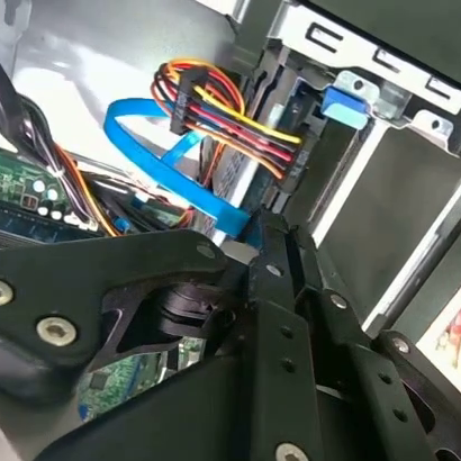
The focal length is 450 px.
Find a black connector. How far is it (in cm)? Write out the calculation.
Position in the image: (197, 75)
Endpoints: (175, 133), (197, 67)
Apparent size = √((197 - 175)² + (133 - 67)²) = 70 px
Real size ≈ 2.6 cm
Distance from the camera = focal length × real size / apparent size = 450 × 2.6 / 70 = 16.7 cm
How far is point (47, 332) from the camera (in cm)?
6.8
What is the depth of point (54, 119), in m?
0.304
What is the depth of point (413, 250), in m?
0.192
